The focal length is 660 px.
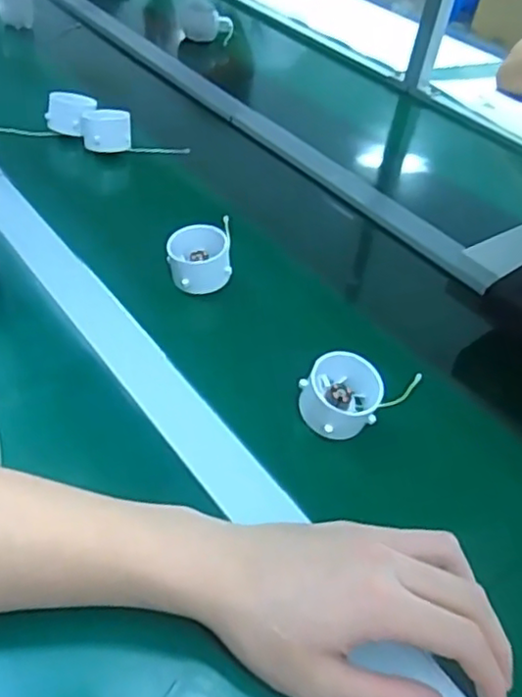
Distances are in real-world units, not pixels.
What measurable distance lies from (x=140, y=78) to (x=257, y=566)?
830 mm

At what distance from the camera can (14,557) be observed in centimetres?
32.1

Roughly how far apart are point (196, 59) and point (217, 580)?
94.1cm

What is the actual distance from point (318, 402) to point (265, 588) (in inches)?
5.99

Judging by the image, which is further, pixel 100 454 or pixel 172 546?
pixel 100 454

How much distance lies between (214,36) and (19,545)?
0.938 meters

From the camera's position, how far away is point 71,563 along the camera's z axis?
12.78 inches

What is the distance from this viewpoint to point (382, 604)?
1.026 ft

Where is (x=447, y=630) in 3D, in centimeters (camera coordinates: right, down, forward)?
(8.6, 13.0, 31.6)

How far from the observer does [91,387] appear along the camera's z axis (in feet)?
1.501

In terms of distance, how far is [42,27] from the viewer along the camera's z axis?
40.02 inches

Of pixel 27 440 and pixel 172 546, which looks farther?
pixel 27 440

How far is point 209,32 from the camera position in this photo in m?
1.040

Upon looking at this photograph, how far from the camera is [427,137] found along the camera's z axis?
3.410 ft

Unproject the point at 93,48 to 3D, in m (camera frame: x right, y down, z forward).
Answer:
(-0.263, -0.472, 1.016)

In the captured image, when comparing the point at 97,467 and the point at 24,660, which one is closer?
the point at 24,660

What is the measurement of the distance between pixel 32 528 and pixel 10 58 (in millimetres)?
949

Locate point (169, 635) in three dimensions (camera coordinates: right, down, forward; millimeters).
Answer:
(-45, 141, 340)

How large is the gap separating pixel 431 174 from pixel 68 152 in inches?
23.48

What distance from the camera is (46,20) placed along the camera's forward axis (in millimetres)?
1025

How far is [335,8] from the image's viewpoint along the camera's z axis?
1402 mm

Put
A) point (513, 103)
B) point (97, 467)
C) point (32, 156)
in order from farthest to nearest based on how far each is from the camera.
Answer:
1. point (513, 103)
2. point (32, 156)
3. point (97, 467)

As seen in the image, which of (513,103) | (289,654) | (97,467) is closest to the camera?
(289,654)
